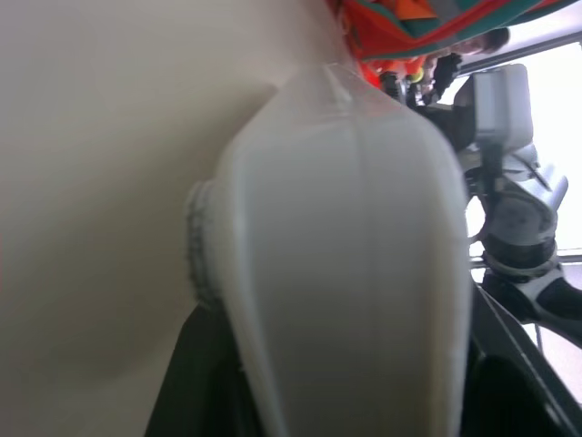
Estimate the distance from the camera to the spot at 552,233.
Answer:
30.9cm
depth from camera for the spot at 195,321
Answer:
6.9cm
Is the spot at 547,312 located more distant from the camera compared to the spot at 189,341? (yes/no)
Answer:
yes
Between the spot at 348,15 and the spot at 228,361, which is nearer the lens?
Answer:
the spot at 228,361
